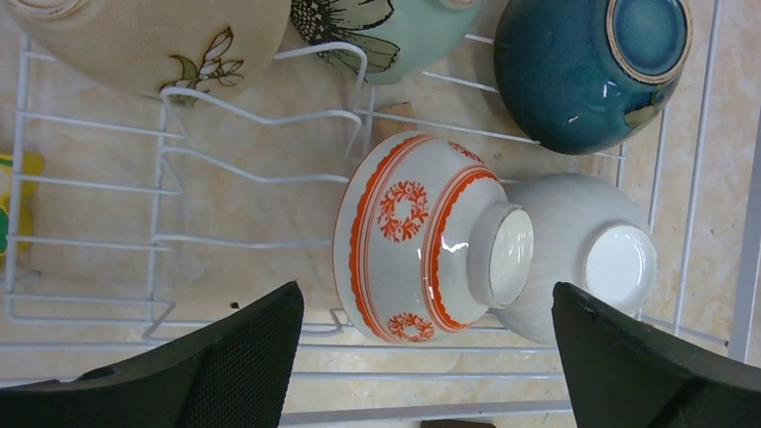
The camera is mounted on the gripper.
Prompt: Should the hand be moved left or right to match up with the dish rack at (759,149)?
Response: right

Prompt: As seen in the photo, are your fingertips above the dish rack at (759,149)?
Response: no

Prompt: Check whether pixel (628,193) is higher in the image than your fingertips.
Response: yes

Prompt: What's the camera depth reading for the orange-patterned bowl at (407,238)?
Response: roughly 0.179 metres

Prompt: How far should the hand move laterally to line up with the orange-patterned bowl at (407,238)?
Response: 0.009 metres to the left

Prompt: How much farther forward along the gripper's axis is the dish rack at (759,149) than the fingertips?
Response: roughly 0.113 metres

